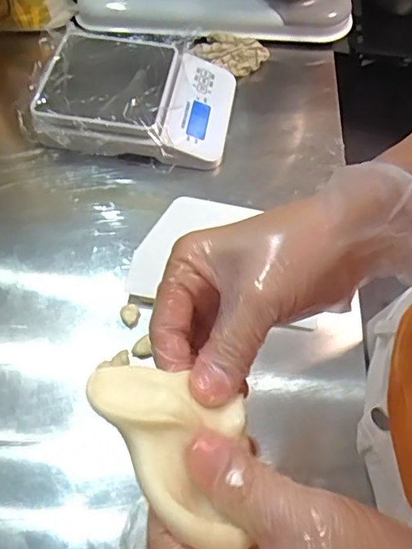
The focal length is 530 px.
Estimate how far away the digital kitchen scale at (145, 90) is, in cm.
65.9
